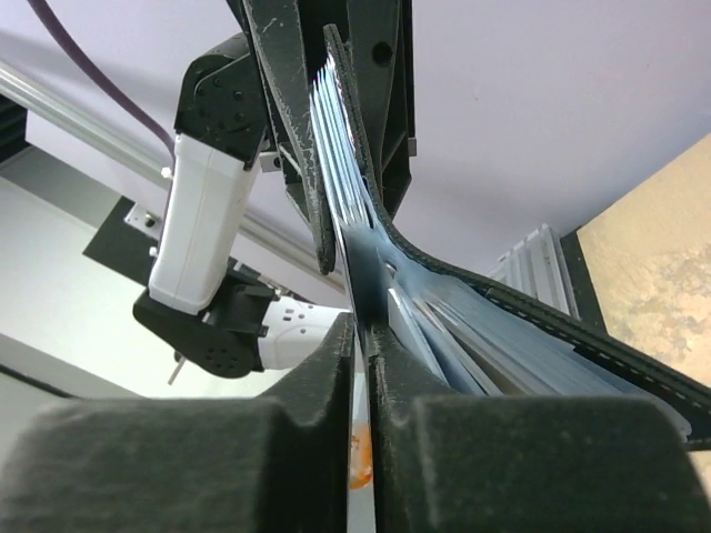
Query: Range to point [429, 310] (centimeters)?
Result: Around 10.5 cm.
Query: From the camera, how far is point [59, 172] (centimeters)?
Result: I'd say 319.6 cm.
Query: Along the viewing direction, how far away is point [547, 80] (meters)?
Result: Somewhere near 0.527 m.
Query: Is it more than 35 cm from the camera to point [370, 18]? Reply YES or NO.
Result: NO
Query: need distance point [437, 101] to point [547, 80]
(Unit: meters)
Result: 0.135 m or so.
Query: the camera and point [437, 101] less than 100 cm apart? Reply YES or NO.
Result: YES
